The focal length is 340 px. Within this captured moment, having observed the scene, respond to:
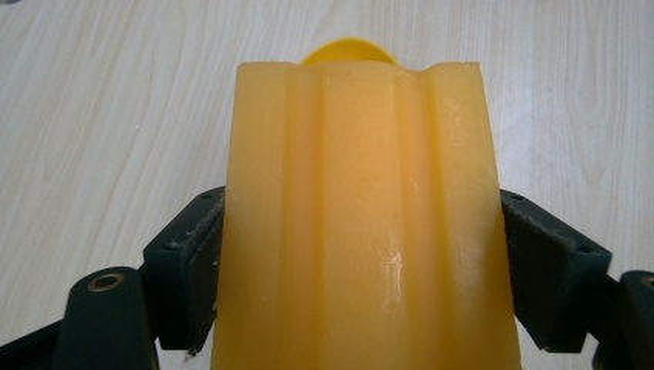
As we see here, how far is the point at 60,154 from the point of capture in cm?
23.5

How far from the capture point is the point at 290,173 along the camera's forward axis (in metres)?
0.082

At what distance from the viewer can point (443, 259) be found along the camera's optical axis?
7.7 cm

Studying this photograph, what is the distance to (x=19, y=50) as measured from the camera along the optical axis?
262 mm

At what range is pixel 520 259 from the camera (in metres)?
0.077

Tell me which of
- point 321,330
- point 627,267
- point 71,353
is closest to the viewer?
point 71,353

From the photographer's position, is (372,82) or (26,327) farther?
(26,327)

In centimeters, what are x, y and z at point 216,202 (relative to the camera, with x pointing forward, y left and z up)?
(8.3, 2.7, -0.5)

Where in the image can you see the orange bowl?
(347, 51)

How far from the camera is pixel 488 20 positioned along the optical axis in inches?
9.31

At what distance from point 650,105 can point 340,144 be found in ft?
0.800

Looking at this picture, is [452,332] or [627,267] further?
[627,267]

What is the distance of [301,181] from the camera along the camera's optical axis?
8.2cm

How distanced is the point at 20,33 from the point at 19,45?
1.2 centimetres

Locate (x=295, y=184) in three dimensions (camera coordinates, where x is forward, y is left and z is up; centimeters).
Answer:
(8.2, 0.7, 0.0)

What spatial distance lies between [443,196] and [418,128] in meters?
0.018

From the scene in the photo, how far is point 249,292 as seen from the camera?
0.076 meters

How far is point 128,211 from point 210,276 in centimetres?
17.8

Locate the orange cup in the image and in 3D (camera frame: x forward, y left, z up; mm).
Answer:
(363, 224), at (78, -9, -9)
